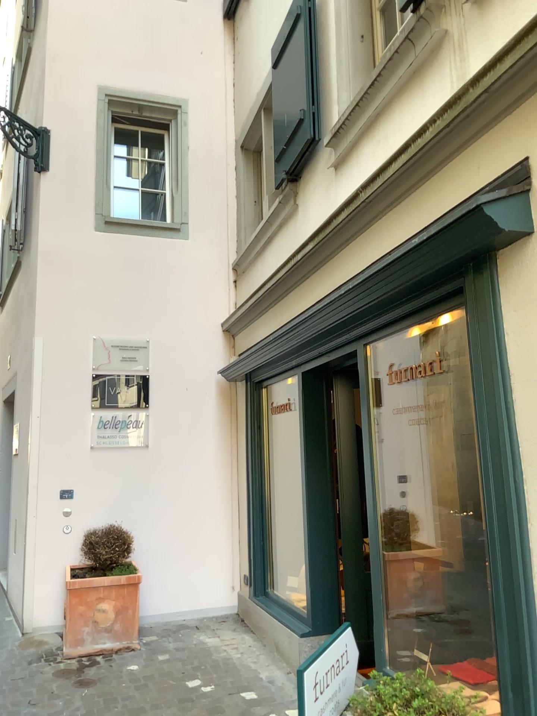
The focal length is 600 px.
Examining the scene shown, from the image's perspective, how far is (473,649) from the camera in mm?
3672

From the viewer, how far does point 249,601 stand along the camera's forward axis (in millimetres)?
4852

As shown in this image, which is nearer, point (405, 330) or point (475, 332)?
point (475, 332)

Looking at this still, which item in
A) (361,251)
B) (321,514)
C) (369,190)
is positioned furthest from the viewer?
(321,514)

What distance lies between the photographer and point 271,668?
4059mm

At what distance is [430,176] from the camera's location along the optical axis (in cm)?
254

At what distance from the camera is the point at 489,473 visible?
2.13 m

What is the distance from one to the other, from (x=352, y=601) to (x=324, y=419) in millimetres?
1348

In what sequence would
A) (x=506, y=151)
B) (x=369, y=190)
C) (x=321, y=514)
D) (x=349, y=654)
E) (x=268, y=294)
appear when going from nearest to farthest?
(x=349, y=654)
(x=506, y=151)
(x=369, y=190)
(x=321, y=514)
(x=268, y=294)

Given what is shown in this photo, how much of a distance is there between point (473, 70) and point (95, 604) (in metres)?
4.23

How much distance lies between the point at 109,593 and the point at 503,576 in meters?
3.33

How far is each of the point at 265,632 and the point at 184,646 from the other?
0.64m

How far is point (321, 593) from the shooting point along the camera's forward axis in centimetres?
403

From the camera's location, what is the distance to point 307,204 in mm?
4012

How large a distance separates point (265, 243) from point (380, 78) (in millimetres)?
2128

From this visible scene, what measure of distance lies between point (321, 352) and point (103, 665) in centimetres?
269

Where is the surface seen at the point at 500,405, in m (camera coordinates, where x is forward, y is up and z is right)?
(2.09, -0.17, 0.81)

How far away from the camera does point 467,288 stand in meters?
2.32

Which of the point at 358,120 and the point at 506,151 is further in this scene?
the point at 358,120

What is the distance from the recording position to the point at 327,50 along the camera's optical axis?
378cm

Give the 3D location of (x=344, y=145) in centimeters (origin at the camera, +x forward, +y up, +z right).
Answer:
(342, 121, 43)

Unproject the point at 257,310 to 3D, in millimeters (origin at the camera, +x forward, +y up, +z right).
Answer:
(4871, 372, -101)
